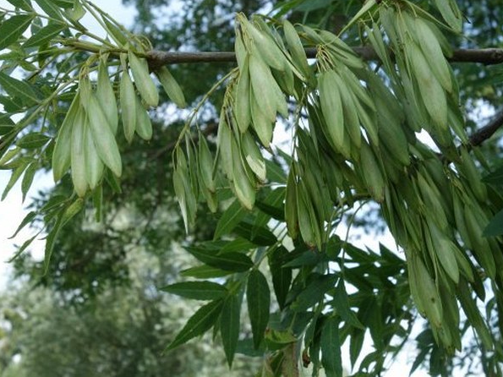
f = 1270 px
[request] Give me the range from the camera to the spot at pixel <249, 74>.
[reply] about 564 millimetres
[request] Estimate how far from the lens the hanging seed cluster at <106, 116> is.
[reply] about 574 millimetres
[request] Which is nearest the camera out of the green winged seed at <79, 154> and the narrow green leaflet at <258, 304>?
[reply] the green winged seed
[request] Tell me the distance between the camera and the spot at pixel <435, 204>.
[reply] about 625 millimetres
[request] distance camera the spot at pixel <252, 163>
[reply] about 578 millimetres
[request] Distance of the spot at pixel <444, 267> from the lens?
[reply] about 615 millimetres
